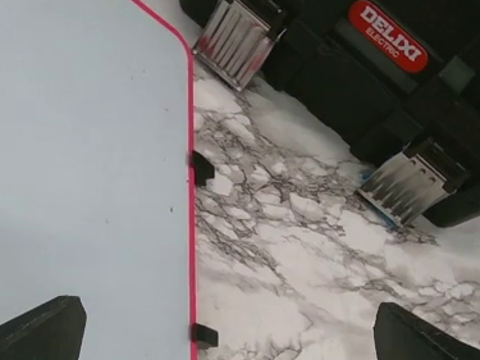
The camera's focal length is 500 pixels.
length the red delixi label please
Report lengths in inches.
~3.2 in
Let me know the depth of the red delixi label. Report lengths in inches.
~16.4 in
